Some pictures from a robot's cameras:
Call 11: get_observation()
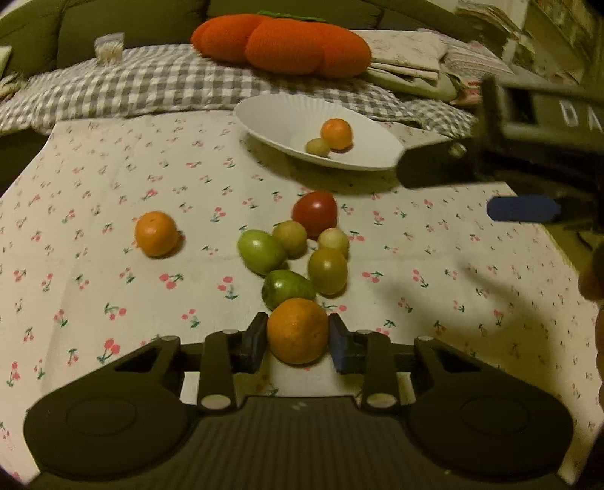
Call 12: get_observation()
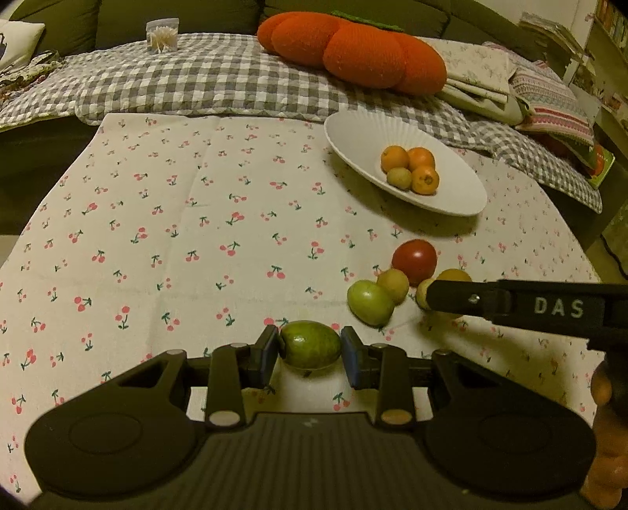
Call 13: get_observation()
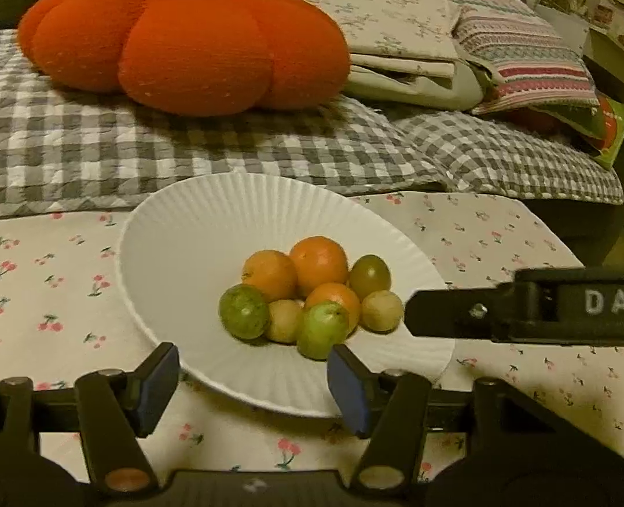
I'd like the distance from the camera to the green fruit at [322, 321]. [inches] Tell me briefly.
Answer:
Roughly 9.1 in from the viewpoint.
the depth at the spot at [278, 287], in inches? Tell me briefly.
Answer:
It's about 10.3 in away.
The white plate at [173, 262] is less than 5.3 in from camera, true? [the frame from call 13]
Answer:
Nope
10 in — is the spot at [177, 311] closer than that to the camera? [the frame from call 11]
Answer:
Yep
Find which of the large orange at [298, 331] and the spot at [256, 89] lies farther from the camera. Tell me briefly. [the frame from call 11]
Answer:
Farther: the spot at [256, 89]
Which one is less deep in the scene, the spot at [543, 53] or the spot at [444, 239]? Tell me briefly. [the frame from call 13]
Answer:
The spot at [444, 239], it seems.
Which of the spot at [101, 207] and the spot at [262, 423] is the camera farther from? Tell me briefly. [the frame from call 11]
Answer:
The spot at [101, 207], it's more distant.
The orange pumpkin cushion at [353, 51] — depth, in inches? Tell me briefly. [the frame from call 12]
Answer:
Looks like 13.6 in.
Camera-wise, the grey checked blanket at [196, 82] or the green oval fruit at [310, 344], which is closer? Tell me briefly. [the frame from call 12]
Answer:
the green oval fruit
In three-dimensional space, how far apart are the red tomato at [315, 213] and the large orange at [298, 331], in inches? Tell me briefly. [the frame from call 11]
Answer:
About 4.4 in, straight-line.
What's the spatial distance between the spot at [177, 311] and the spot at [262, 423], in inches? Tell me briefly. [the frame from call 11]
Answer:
My estimate is 5.4 in.
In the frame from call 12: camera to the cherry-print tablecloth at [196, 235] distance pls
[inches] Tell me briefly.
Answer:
Around 9.3 in.
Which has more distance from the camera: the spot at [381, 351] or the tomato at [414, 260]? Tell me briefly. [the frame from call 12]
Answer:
The tomato at [414, 260] is the farther one.
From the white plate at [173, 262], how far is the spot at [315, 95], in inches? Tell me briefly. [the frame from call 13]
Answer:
My estimate is 9.1 in.
